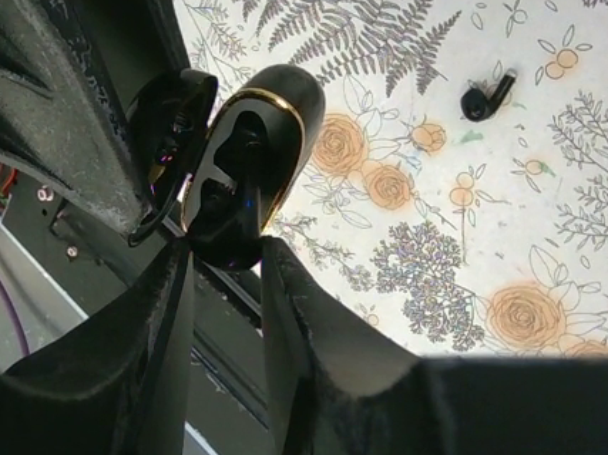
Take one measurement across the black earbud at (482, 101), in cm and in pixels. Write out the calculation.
Physical size ~ 2.6 cm
Opposite edges: (461, 111), (509, 90)
Size in the image = sqrt((509 - 461)**2 + (111 - 90)**2) = 52 px
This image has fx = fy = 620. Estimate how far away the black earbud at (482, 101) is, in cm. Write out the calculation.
Depth = focal length * physical size / size in the image = 620 * 2.6 / 52 = 31.0 cm
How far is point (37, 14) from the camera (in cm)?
11.7
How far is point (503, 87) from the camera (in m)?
0.324
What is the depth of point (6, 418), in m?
0.048
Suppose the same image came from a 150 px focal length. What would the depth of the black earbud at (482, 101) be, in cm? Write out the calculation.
Depth = focal length * physical size / size in the image = 150 * 2.6 / 52 = 7.5 cm
